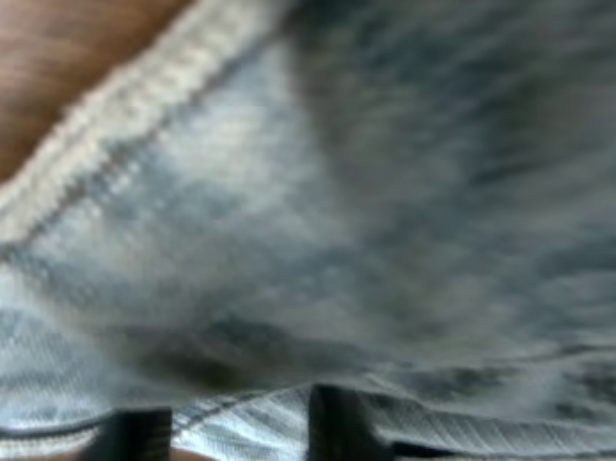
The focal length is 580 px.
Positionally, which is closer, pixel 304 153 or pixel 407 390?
pixel 304 153

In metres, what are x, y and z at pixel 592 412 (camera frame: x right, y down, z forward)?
(0.048, 0.031, 0.107)

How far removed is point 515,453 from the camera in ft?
0.420

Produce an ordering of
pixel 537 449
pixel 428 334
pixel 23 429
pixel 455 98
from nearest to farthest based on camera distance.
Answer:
pixel 455 98, pixel 428 334, pixel 23 429, pixel 537 449

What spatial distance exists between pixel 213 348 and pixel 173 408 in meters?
0.029

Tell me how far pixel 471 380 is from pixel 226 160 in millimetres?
66

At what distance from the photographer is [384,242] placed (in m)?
0.056

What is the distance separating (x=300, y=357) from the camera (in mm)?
81

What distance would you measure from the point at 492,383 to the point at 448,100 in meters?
0.067

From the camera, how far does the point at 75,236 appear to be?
0.171 feet

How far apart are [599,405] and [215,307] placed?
7.2 cm

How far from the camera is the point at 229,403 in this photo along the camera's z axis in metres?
0.102

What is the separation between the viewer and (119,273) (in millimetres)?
59

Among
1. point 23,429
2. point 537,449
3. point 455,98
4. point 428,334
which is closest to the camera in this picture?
point 455,98

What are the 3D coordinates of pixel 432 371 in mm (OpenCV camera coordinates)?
(18, 20, 87)

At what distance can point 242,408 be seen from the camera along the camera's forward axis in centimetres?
10.8

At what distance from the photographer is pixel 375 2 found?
3.4 centimetres

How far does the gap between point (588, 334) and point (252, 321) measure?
39 mm

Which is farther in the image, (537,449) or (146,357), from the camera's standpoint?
(537,449)

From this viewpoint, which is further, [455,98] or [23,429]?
[23,429]

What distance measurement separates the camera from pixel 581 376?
92mm

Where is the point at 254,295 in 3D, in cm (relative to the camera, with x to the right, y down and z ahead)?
(-0.6, 0.7, 6.5)

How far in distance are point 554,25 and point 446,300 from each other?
0.117ft
